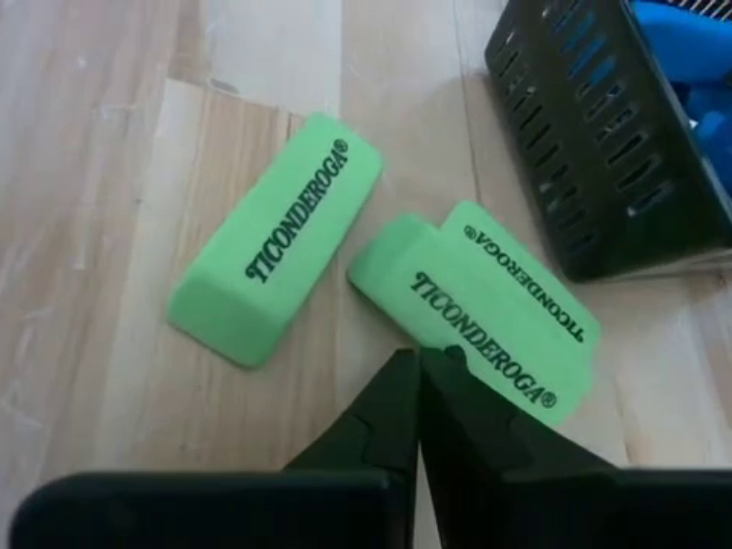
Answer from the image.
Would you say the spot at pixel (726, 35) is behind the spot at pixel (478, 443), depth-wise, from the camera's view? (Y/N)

Y

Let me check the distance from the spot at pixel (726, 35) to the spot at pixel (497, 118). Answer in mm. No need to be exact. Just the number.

98

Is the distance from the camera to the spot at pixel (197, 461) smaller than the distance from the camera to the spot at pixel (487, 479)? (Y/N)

N

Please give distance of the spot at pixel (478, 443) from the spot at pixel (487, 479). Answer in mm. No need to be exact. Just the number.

6

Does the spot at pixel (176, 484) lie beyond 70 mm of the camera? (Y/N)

N

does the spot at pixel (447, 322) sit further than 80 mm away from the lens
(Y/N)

Y

